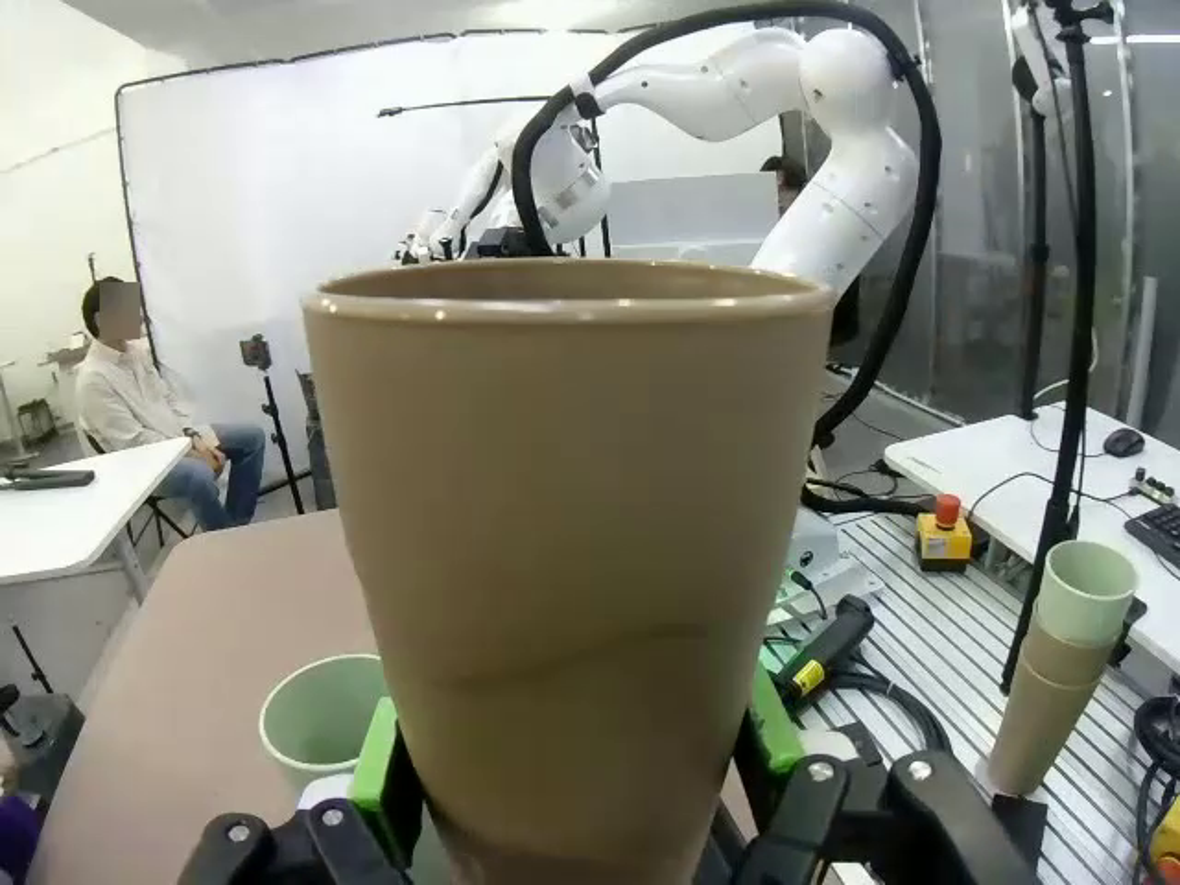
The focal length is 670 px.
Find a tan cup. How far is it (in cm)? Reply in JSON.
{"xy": [563, 552], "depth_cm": 6.9}
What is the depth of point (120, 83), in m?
2.502
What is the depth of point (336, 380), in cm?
6.8
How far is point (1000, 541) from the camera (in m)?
0.766
